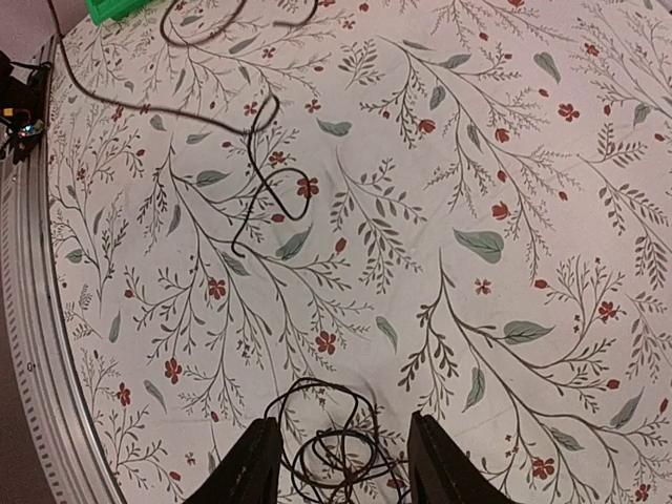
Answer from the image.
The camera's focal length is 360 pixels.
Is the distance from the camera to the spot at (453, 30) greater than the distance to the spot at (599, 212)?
yes
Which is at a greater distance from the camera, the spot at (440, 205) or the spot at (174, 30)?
the spot at (174, 30)
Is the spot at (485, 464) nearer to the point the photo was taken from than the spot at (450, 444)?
no
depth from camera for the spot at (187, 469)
22.0 cm
